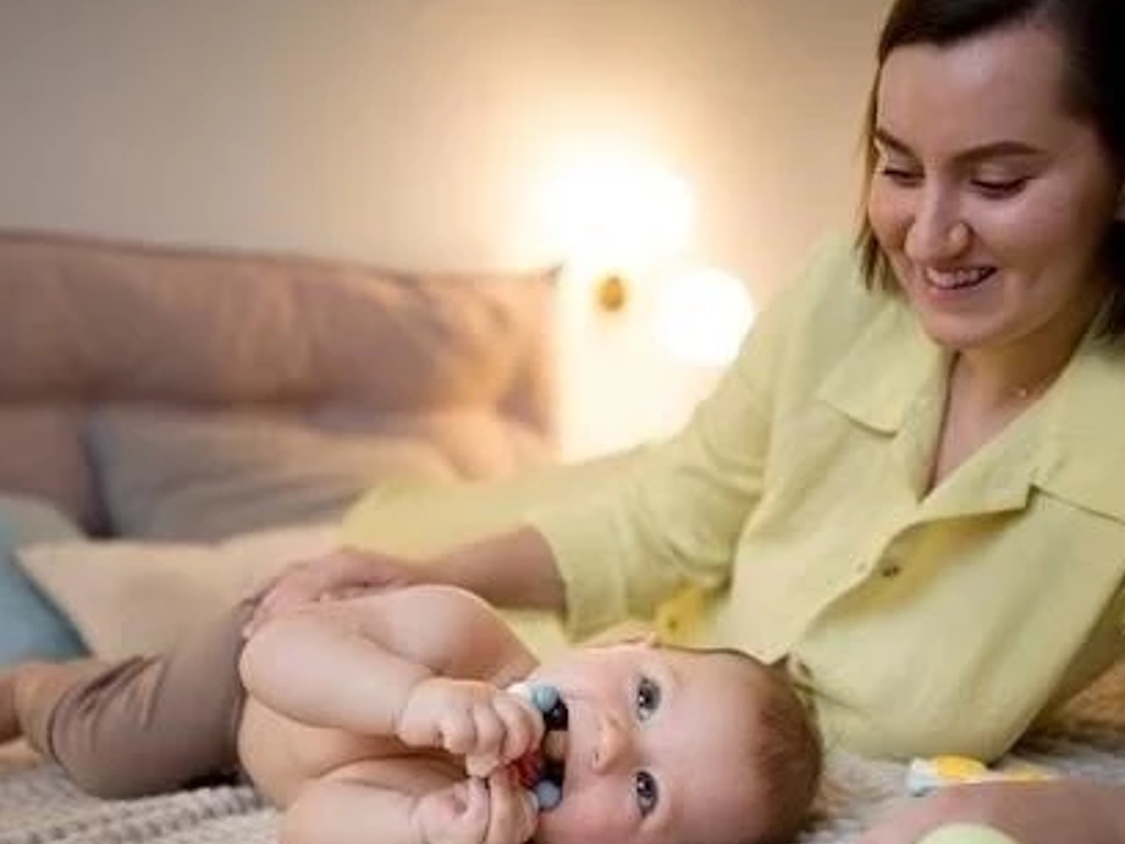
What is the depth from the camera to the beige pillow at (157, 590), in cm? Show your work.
Opposite edges: (18, 558), (333, 538)
Real span across the view ~ 36.6 cm
Span in the image = sqrt((333 - 18)**2 + (558 - 538)**2) = 316 px
Focal length ~ 1630 px
Distance from the camera = focal length * real span / span in the image = 1630 * 36.6 / 316 = 188.8 cm
